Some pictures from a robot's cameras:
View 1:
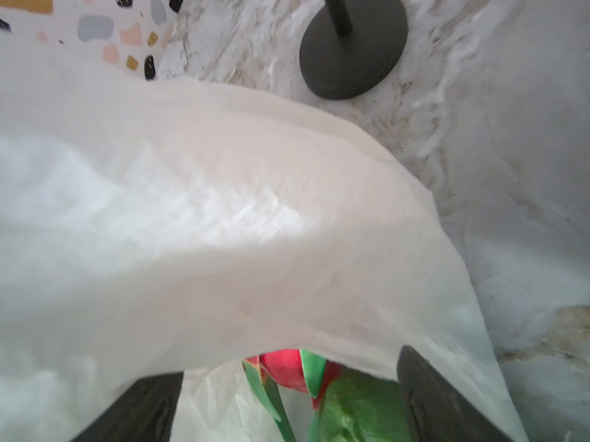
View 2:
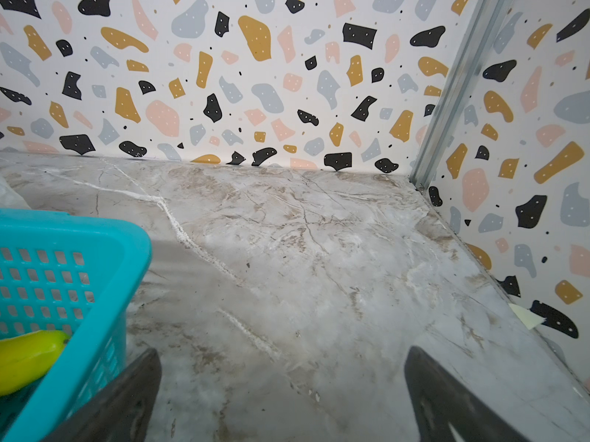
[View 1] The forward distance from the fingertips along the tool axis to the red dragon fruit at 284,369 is 4.5 cm.
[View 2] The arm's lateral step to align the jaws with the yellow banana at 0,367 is 16.8 cm left.
